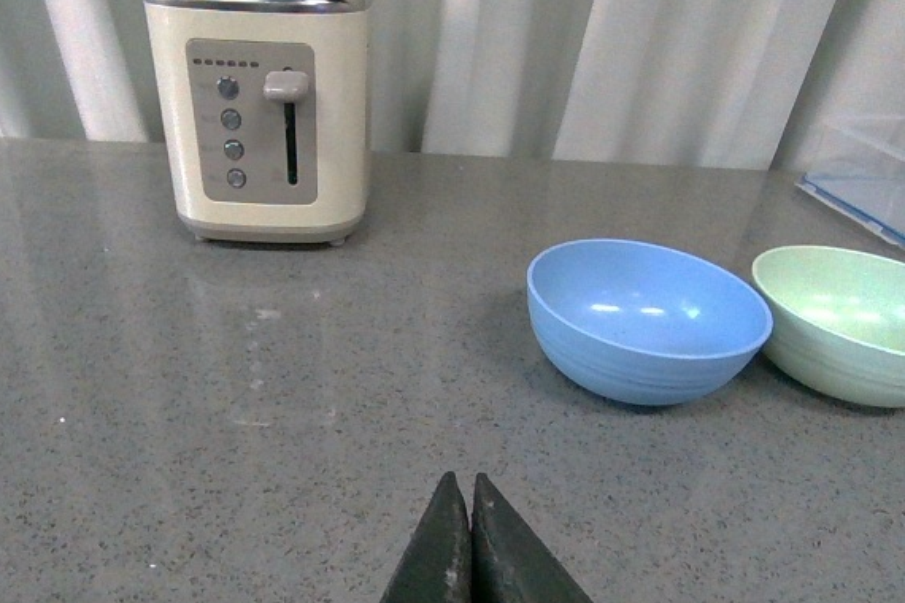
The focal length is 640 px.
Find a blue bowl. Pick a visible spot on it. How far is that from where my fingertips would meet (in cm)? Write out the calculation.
Where the fingertips would meet: at (452, 496), depth ≈ 10.2 cm
Blue bowl: at (650, 318), depth ≈ 40.9 cm
Forward = object depth - fingertip depth = 40.9 - 10.2 = 30.7 cm
Right of the fingertips ≈ 15.5 cm
Down from the fingertips ≈ -5.1 cm
Total distance = √(forward² + right² + down²) = √(30.7² + 15.5² + (-5.1)²) = 34.8 cm
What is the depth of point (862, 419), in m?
0.360
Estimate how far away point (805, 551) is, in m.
0.280
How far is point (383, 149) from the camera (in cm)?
73.7
